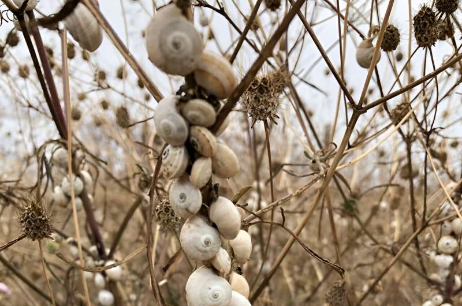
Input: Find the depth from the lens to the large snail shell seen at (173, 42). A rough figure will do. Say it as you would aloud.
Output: One hundred sixty-nine millimetres.
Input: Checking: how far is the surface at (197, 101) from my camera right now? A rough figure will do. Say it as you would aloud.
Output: One hundred seventy-eight millimetres.
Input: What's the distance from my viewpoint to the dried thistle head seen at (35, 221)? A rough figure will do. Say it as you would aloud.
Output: Two hundred forty-seven millimetres.
